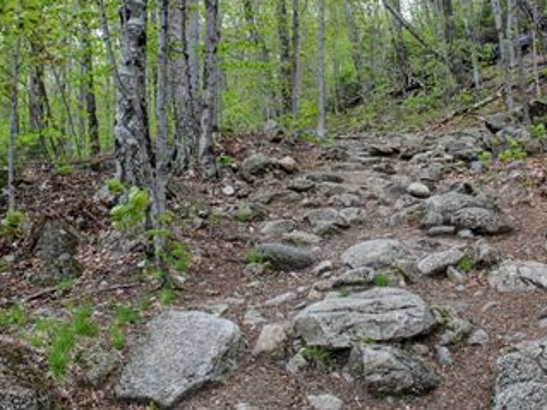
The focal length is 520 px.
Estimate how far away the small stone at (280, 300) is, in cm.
512.5
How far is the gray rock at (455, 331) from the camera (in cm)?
419.5
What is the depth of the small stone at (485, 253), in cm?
550.8
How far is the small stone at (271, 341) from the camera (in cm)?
426.6
